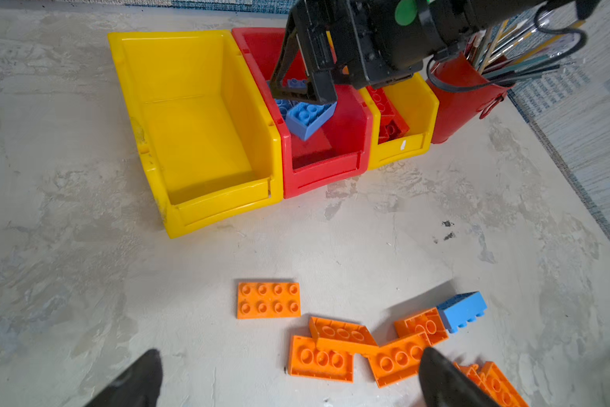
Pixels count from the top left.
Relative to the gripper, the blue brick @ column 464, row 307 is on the right.
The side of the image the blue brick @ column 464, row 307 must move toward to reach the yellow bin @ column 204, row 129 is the left.
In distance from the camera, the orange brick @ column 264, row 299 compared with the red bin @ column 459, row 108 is closer.
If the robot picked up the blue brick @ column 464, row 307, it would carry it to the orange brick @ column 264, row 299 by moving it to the left in the frame.
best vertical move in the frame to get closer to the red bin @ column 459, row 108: up
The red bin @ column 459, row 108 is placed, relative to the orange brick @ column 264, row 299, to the right in this shot.
